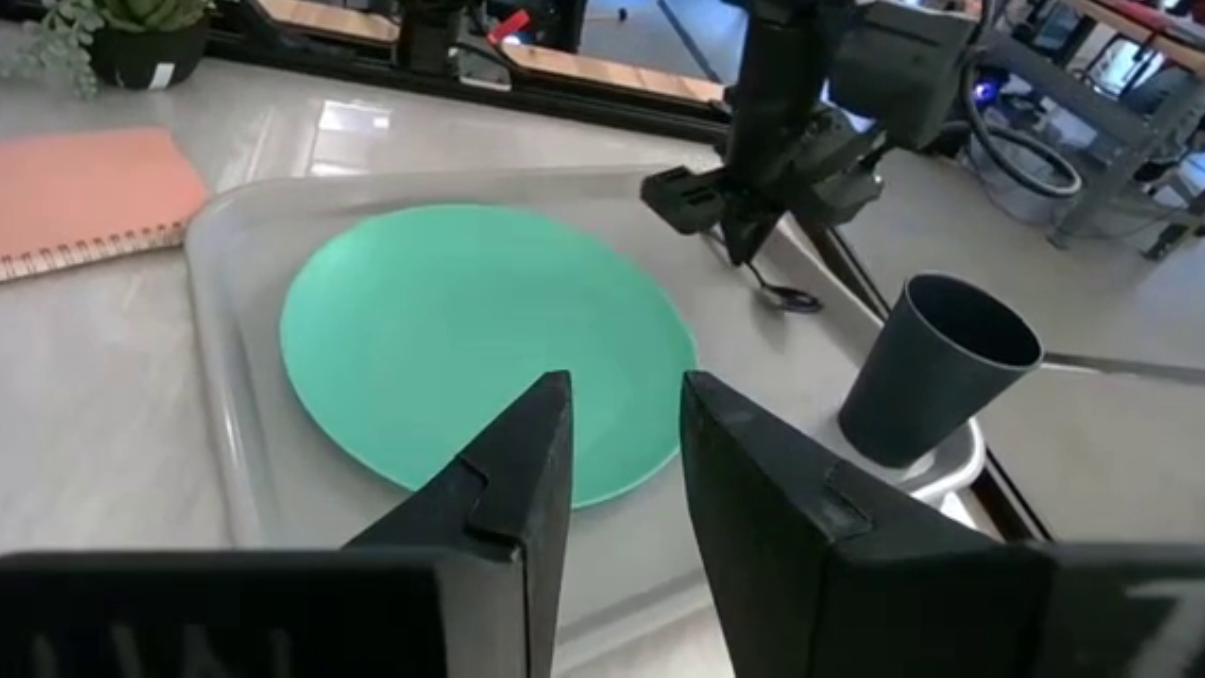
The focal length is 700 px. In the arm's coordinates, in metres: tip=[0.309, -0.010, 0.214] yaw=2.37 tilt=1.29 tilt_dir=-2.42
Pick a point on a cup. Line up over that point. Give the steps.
Cup: at (955, 349)
Where the gripper would land: below the picture
Offset right in the picture ~ 0.223 m
Offset up in the picture ~ 0.194 m
Picture right, in the arm's axes = (cos(yaw), sin(yaw)) = (cos(2.37), sin(2.37)) = (-0.717, 0.697)
Picture up, in the arm's axes = (-sin(yaw), cos(yaw)) = (-0.697, -0.717)
Move = offset right * picture right + offset up * picture up = 0.223 * (-0.717, 0.697) + 0.194 * (-0.697, -0.717) = (-0.295, 0.016) m
Goal = tip + move = (0.309, -0.010) + (-0.295, 0.016) = (0.014, 0.006) m
Length of the move = sqrt((-0.295)**2 + 0.016**2) = 0.295 m
Lined up before the move (within 0.02 m)? 0.295 >= 0.02, so no
